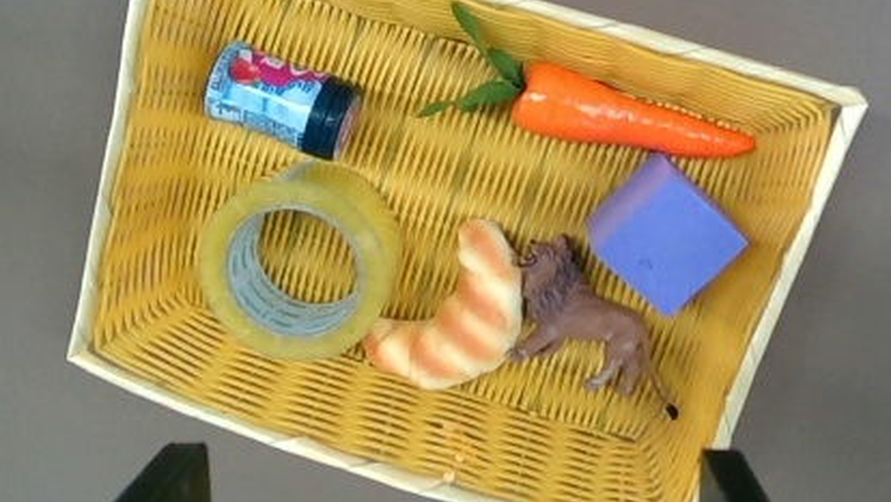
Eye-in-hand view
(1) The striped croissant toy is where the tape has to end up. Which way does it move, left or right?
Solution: right
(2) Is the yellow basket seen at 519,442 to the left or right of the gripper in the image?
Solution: right
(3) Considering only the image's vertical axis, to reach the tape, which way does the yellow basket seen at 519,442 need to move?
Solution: up
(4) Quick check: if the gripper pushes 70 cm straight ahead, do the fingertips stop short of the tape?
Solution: no
